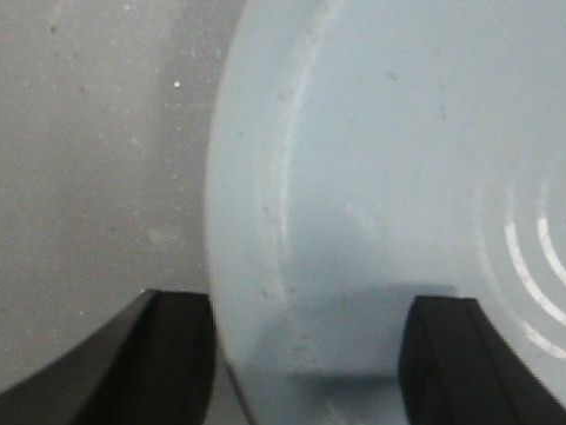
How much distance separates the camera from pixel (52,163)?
Approximately 5 inches

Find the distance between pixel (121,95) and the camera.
Approximately 5 inches

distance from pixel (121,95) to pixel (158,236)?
Approximately 1 inch

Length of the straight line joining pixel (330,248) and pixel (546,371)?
Approximately 2 inches

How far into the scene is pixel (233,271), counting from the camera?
Approximately 4 inches

